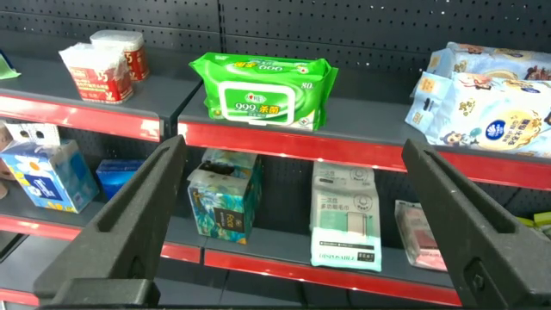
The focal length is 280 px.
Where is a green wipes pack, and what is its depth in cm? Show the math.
Position in the image: (267, 90)
Edges: (206, 88), (328, 95)
Apparent size = sqrt((328 - 206)**2 + (95 - 88)**2) = 122 px
Real size ~ 18.5 cm
Distance = focal length * real size / apparent size = 280 * 18.5 / 122 = 42.5 cm
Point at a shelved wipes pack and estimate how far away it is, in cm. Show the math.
Position in the image: (345, 227)
Edges: (311, 216), (379, 216)
Apparent size = 379 - 311 = 68 px
Real size ~ 17.5 cm
Distance = focal length * real size / apparent size = 280 * 17.5 / 68 = 72.1 cm
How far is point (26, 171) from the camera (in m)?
0.678
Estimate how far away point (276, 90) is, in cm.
40.8
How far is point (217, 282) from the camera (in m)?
0.973
